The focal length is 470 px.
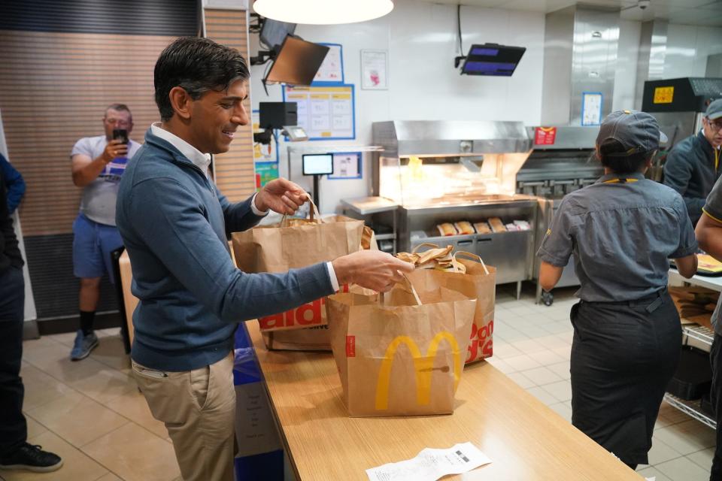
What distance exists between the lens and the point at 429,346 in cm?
118

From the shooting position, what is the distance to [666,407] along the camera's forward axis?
2.87 metres

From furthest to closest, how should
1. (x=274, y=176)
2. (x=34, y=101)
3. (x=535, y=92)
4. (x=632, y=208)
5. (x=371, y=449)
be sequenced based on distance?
1. (x=535, y=92)
2. (x=274, y=176)
3. (x=34, y=101)
4. (x=632, y=208)
5. (x=371, y=449)

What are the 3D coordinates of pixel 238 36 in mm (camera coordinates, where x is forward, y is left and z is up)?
(3236, 833, 1392)

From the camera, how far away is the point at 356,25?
14.7 ft

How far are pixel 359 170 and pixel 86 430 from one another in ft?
10.4

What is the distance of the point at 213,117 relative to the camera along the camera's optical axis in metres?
1.21

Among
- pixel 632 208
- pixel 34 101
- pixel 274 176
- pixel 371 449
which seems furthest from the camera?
pixel 274 176

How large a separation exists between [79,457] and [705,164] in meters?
4.13

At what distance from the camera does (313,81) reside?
4.44 metres

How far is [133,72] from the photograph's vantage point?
3789 mm

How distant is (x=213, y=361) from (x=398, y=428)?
21.0 inches

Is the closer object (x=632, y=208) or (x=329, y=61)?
(x=632, y=208)

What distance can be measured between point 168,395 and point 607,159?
1644 millimetres

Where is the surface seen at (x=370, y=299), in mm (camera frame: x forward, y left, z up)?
(1370, -27, -170)

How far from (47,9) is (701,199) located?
483 cm

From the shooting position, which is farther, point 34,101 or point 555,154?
point 555,154

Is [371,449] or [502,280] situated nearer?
[371,449]

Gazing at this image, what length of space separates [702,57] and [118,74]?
7.02 meters

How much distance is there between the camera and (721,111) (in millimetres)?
2588

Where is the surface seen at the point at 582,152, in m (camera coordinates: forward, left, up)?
(5.11, -2.38, 0.95)

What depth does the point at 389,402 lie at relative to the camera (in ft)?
4.00

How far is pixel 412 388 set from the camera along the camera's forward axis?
121 cm
